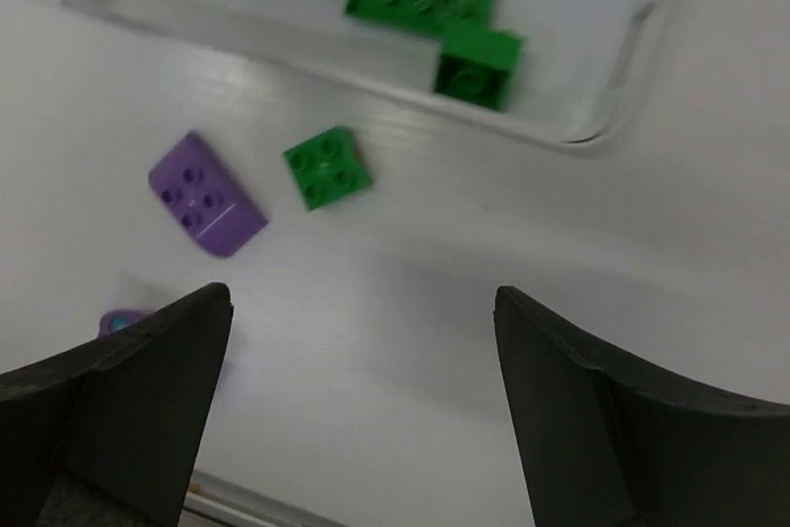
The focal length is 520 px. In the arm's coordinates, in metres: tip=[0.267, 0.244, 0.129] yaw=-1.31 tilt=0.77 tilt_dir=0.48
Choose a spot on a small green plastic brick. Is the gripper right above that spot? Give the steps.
Small green plastic brick: at (329, 171)
Where the gripper would land: (416, 242)
Error right in the picture ~ -0.039 m
Error up in the picture ~ 0.034 m
Picture right, in the arm's axes = (cos(yaw), sin(yaw)) = (cos(-1.31), sin(-1.31)) = (0.258, -0.966)
Picture up, in the arm's axes = (-sin(yaw), cos(yaw)) = (0.966, 0.258)
Move = error right * picture right + error up * picture up = -0.039 * (0.258, -0.966) + 0.034 * (0.966, 0.258) = (0.023, 0.046) m
New position = tip + move = (0.267, 0.244) + (0.023, 0.046) = (0.290, 0.290) m
Distance to move = sqrt(0.023**2 + 0.046**2) = 0.051 m
Lined up (within 0.02 m)? 0.051 >= 0.02, so no
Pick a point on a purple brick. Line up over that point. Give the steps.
Purple brick: at (188, 181)
Where the gripper would land: (416, 242)
Error right in the picture ~ -0.110 m
Error up in the picture ~ 0.030 m
Picture right, in the arm's axes = (cos(yaw), sin(yaw)) = (cos(-1.31), sin(-1.31)) = (0.258, -0.966)
Picture up, in the arm's axes = (-sin(yaw), cos(yaw)) = (0.966, 0.258)
Move = error right * picture right + error up * picture up = -0.110 * (0.258, -0.966) + 0.030 * (0.966, 0.258) = (0.001, 0.114) m
New position = tip + move = (0.267, 0.244) + (0.001, 0.114) = (0.268, 0.358) m
Distance to move = sqrt(0.001**2 + 0.114**2) = 0.114 m
Lined up before the move (within 0.02 m)? 0.114 >= 0.02, so no
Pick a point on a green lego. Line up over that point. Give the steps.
Green lego: at (478, 59)
Where the gripper would land: (416, 242)
Error right in the picture ~ 0.030 m
Error up in the picture ~ 0.079 m
Picture right, in the arm's axes = (cos(yaw), sin(yaw)) = (cos(-1.31), sin(-1.31)) = (0.258, -0.966)
Picture up, in the arm's axes = (-sin(yaw), cos(yaw)) = (0.966, 0.258)
Move = error right * picture right + error up * picture up = 0.030 * (0.258, -0.966) + 0.079 * (0.966, 0.258) = (0.084, -0.009) m
New position = tip + move = (0.267, 0.244) + (0.084, -0.009) = (0.351, 0.235) m
Distance to move = sqrt(0.084**2 + (-0.009)**2) = 0.084 m
Lined up before the move (within 0.02 m)? 0.084 >= 0.02, so no
